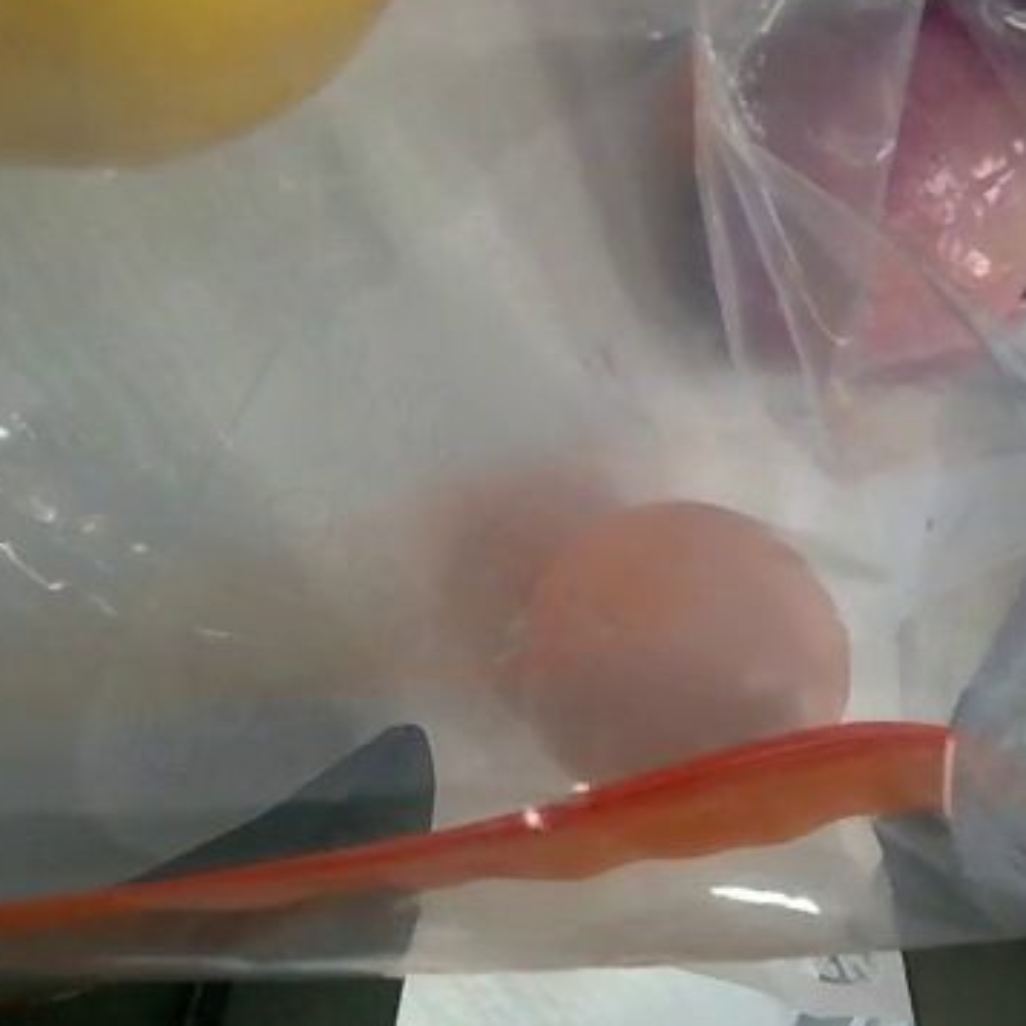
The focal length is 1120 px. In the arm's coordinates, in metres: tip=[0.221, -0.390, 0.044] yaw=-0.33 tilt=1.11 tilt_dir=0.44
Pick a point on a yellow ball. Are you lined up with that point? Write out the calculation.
Yellow ball: pixel (21, 38)
Going straight down, the gripper lands at: (473, 718)
Error right in the picture: about -0.060 m
Error up in the picture: about 0.080 m
Picture right, in the arm's axes = (cos(yaw), sin(yaw)) = (cos(-0.33), sin(-0.33)) = (0.946, -0.324)
Picture up, in the arm's axes = (-sin(yaw), cos(yaw)) = (0.324, 0.946)
Move = error right * picture right + error up * picture up = -0.060 * (0.946, -0.324) + 0.080 * (0.324, 0.946) = (-0.031, 0.095) m
New position = tip + move = (0.221, -0.390) + (-0.031, 0.095) = (0.190, -0.295) m
Length of the move = sqrt((-0.031)^2 + 0.095^2) = 0.100 m
Lined up (within 0.02 m)? 0.100 >= 0.02, so no
